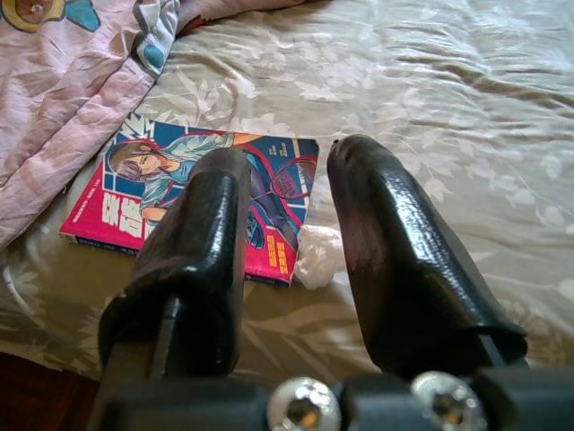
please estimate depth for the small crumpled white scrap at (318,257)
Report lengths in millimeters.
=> I'd say 301 millimeters.
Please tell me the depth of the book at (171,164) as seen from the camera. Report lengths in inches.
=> Close to 13.7 inches.
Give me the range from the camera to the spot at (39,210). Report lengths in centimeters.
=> Its depth is about 32.3 centimeters.
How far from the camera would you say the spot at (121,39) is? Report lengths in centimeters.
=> I'd estimate 41.5 centimeters.
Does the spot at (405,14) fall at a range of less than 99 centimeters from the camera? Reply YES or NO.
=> YES
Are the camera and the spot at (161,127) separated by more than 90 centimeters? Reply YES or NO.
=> NO
